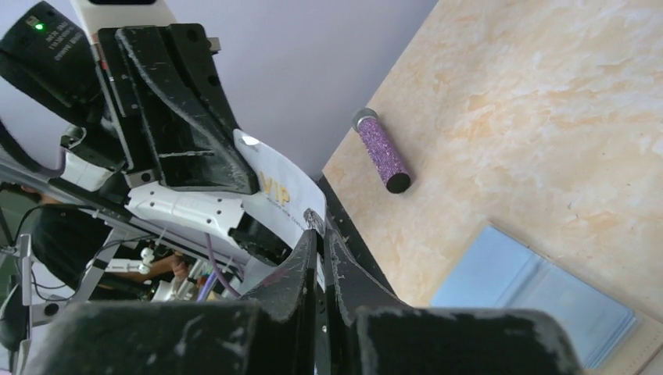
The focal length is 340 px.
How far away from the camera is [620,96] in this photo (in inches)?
11.11

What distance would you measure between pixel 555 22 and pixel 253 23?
528 mm

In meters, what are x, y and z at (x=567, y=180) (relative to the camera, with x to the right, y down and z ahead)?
(0.201, -0.008, 0.285)

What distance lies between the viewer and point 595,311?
0.720ft

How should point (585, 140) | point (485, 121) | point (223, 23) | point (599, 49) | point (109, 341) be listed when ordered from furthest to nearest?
point (223, 23) > point (485, 121) > point (599, 49) > point (585, 140) > point (109, 341)

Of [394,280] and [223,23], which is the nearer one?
[394,280]

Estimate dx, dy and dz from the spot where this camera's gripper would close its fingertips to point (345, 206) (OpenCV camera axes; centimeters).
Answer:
(2.7, 0.9, 44.4)

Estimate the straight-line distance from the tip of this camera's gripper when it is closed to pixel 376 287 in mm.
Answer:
66

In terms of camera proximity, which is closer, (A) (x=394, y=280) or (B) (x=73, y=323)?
(B) (x=73, y=323)

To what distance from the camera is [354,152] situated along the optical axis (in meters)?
0.67

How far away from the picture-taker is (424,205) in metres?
0.42

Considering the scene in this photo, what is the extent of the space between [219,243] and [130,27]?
677 millimetres

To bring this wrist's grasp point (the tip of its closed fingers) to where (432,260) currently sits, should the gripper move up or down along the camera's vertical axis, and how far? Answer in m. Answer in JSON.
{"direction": "down", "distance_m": 0.056}

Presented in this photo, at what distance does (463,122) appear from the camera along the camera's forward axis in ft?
1.43

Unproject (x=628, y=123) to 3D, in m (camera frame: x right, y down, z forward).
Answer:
(0.237, -0.053, 0.266)

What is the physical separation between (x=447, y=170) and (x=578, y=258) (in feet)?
0.62

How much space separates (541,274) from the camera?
10.13 inches

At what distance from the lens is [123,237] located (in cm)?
74.8

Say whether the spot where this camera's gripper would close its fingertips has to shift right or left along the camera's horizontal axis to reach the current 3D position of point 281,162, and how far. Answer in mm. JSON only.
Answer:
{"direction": "left", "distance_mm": 20}

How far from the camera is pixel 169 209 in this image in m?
0.51

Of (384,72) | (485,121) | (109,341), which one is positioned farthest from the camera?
(384,72)

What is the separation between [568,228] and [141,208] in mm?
541

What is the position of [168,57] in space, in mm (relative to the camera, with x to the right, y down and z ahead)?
(-99, -80, 203)

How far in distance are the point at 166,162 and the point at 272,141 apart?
1.873 ft

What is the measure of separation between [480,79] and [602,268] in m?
0.30

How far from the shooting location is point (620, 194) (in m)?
0.25

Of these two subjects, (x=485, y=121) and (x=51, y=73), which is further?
(x=485, y=121)
